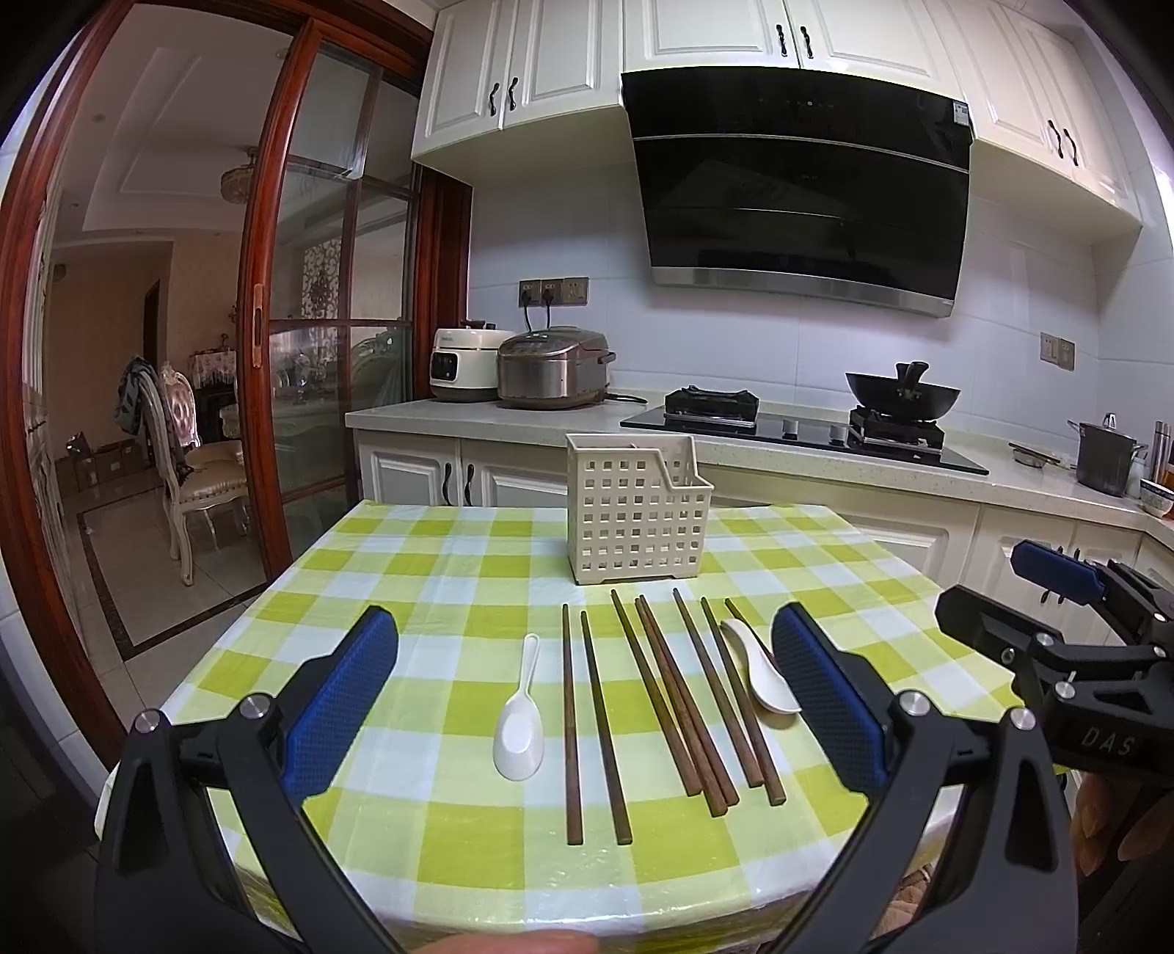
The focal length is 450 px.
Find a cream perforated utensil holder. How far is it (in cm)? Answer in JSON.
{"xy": [637, 508], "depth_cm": 45.8}
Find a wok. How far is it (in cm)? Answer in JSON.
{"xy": [901, 393], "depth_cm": 78.1}
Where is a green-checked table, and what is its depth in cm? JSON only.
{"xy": [412, 588], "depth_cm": 44.9}
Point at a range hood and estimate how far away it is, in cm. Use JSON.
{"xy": [800, 184], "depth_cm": 86.4}
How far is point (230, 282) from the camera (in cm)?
268.2
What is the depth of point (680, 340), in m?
1.332
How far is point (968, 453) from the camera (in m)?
0.912
